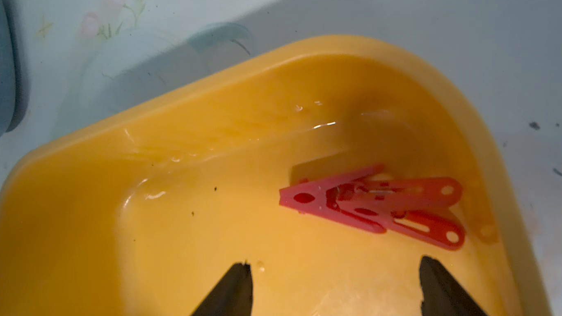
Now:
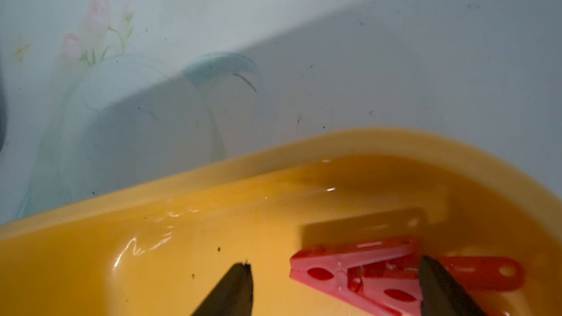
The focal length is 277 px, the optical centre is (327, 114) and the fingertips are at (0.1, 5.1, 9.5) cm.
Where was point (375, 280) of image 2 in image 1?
[348, 202]
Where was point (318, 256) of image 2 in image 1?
[302, 184]
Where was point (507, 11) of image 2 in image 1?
out of view
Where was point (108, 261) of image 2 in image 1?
[118, 204]
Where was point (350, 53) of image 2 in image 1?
[328, 18]
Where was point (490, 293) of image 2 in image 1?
[434, 208]
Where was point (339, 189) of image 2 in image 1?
[317, 130]
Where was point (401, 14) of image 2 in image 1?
out of view
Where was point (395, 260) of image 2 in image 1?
[362, 181]
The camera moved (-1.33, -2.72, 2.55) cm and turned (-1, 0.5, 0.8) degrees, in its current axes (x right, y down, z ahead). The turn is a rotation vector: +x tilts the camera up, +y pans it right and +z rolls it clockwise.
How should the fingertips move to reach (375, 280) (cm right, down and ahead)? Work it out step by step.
In image 1: (348, 202)
Lens distortion: small
Corrected for the turn = (348, 202) rotated by (1, -0.5, -0.8) degrees = (347, 196)
Shift in y = 196 - 280 = -84 px
Pixels from centre = 196 - 114 = 82 px
Depth = (focal length * move down - pixels from centre * move ahead) / shift = (277 * (-2.72) - 82 * 2.55) / (-84) = (-753.44 - 209.1) / (-84) = -962.54 / (-84) = 11.5 cm
Right of the camera ~ 2.0 cm
Down from the camera ~ 6.4 cm
From the fingertips = (right, down, depth) - fingertips = (2.0, 6.4, 11.5) - (0.1, 5.1, 9.5) = (1.9, 1.3, 2.0) cm
Would the fingertips close on that exact spot? no
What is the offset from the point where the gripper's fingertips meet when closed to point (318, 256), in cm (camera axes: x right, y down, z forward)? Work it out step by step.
In image 1: (302, 184)
Lens distortion: small
Corrected for the turn = (302, 184) rotated by (1, -0.5, -0.8) degrees = (301, 179)
Shift in y = 179 - 256 = -77 px
Pixels from centre = 179 - 114 = 65 px
Depth = (focal length * move down - pixels from centre * move ahead) / shift = (277 * (-2.72) - 65 * 2.55) / (-77) = (-753.44 - 165.75) / (-77) = -919.19 / (-77) = 11.9 cm
Right of the camera ~ -0.4 cm
Down from the camera ~ 5.7 cm
From the fingertips = (right, down, depth) - fingertips = (-0.4, 5.7, 11.9) - (0.1, 5.1, 9.5) = (-0.5, 0.6, 2.4) cm
Would the fingertips close on that exact spot? no
